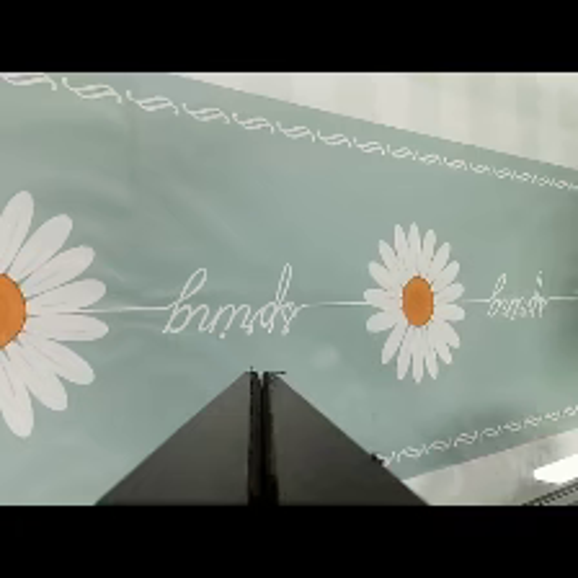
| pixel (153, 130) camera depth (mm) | 346 |
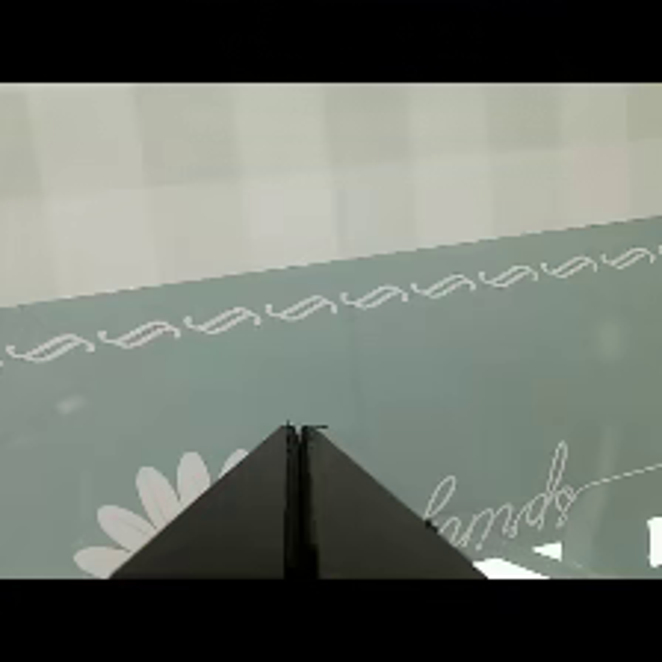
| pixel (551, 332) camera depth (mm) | 353 |
